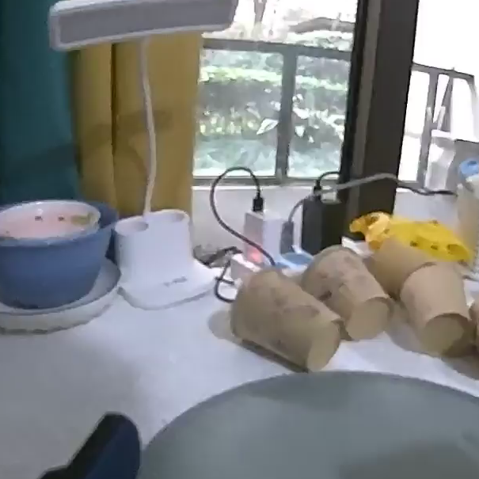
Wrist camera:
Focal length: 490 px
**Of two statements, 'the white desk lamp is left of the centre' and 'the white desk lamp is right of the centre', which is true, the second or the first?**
the first

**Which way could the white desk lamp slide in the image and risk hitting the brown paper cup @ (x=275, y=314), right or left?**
right

